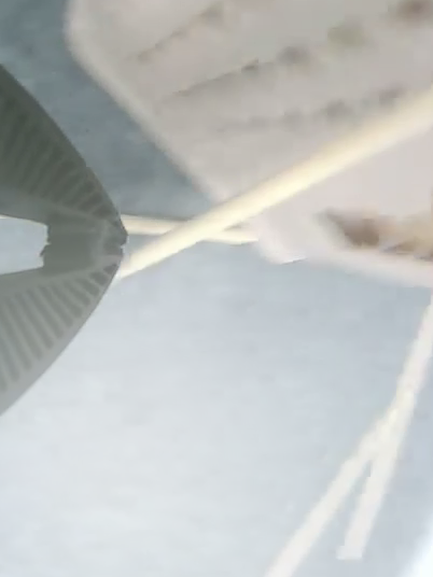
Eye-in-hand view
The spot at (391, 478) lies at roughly 30 centimetres from the camera.
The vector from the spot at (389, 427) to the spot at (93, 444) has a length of 18 centimetres.
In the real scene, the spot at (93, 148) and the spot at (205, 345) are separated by 10 centimetres, point to point.
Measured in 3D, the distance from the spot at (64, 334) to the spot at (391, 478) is 27 centimetres.
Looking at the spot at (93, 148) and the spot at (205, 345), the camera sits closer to the spot at (93, 148).
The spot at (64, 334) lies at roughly 10 centimetres from the camera.
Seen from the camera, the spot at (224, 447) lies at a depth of 24 centimetres.
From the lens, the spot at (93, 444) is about 21 centimetres away.
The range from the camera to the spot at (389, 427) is 29 centimetres.
